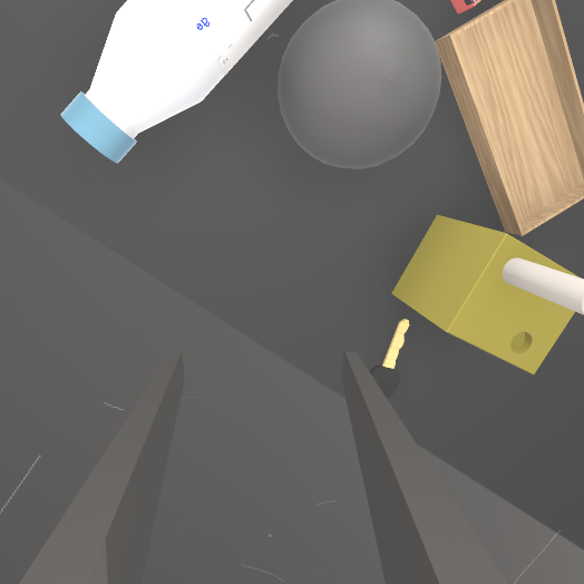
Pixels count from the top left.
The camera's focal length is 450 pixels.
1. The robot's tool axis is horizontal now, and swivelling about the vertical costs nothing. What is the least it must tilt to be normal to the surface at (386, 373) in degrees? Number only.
89
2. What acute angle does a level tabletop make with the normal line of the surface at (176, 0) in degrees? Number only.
75
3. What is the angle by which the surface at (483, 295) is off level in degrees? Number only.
0
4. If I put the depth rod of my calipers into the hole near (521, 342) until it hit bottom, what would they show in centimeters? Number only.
0.5
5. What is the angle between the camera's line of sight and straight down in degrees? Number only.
22
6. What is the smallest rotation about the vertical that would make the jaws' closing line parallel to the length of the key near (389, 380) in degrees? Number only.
73
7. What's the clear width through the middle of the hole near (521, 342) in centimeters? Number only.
1.2
